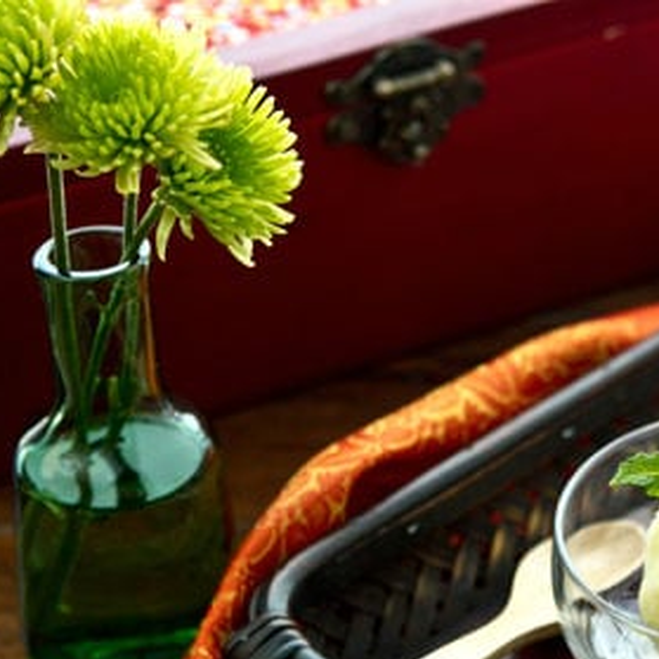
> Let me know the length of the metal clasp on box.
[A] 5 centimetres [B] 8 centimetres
A
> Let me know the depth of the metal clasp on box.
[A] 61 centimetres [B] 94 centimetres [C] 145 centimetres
B
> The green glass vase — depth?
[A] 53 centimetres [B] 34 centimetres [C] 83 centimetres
C
